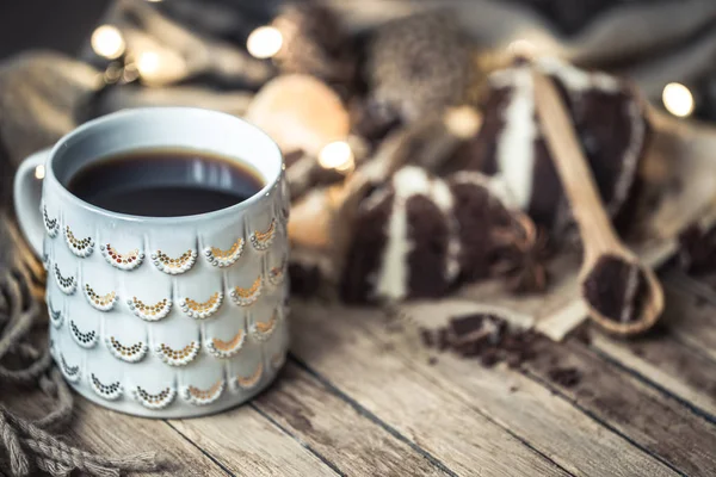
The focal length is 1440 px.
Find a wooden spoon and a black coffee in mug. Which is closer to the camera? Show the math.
Wooden spoon: at (590, 209), depth ~ 63.4 cm
Black coffee in mug: at (165, 183), depth ~ 55.8 cm
Depths: 55.8 < 63.4
Answer: black coffee in mug
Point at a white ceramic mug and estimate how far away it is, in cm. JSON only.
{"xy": [162, 272], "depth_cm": 51.7}
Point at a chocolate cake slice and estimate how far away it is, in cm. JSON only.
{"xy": [426, 235], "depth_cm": 62.5}
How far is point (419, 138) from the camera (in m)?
0.698
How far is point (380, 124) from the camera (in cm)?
71.2
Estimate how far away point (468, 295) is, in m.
0.637
